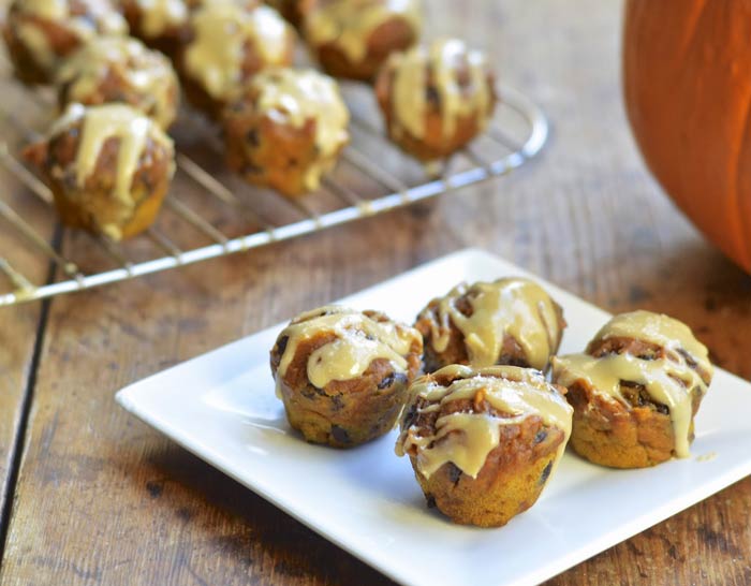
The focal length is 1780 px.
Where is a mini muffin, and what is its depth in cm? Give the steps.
Position in the image: (484, 440)
Endpoints: (413, 468), (568, 404)
Size in pixels = √((568 − 413)² + (468 − 404)²) = 168 px
True size ≈ 4.8 cm
Distance = focal length × true size ÷ size in pixels = 1780 × 4.8 ÷ 168 = 50.9 cm
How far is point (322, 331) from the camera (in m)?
0.546
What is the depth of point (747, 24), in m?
0.607
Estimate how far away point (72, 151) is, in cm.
64.4
